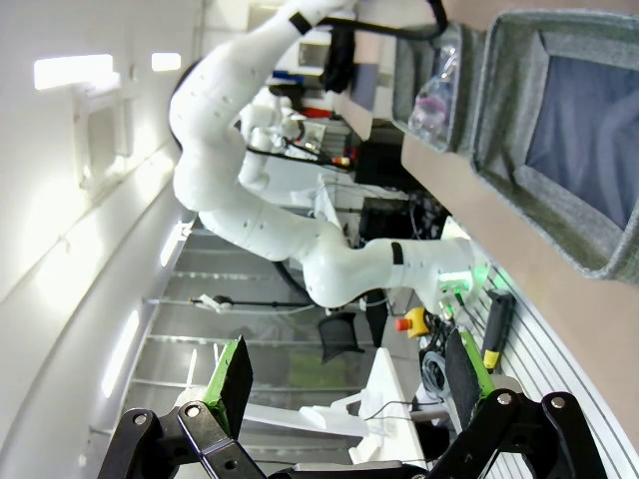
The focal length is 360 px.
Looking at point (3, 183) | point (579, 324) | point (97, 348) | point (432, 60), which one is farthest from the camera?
point (97, 348)

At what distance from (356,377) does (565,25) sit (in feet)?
11.354

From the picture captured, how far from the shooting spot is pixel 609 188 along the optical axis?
28.7 cm

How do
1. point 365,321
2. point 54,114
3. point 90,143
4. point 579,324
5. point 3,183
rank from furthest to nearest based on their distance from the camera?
point 365,321 > point 90,143 > point 54,114 > point 3,183 > point 579,324

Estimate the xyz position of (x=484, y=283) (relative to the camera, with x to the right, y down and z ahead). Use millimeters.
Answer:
(366, 82, 754)

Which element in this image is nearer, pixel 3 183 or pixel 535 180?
pixel 535 180

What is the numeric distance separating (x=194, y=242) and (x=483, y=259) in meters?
4.546

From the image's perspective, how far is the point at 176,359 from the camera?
3172 mm

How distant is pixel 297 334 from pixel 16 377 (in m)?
2.695

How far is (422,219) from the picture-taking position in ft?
9.148

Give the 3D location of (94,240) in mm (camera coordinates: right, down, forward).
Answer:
(-1745, -46, 2496)

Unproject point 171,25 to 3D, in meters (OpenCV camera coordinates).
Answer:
(-1.841, -2.767, 3.745)

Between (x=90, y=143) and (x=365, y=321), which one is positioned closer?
(x=90, y=143)

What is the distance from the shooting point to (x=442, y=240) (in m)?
0.851

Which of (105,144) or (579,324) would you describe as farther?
(105,144)

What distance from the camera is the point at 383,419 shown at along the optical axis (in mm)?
1018

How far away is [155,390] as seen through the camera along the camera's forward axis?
2.821m

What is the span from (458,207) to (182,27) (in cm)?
502.7

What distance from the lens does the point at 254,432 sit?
99.62 inches

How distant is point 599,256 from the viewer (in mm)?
290

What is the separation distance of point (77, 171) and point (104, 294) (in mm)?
1087

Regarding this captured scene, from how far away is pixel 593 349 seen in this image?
0.302 metres

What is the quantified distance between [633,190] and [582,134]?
98 mm
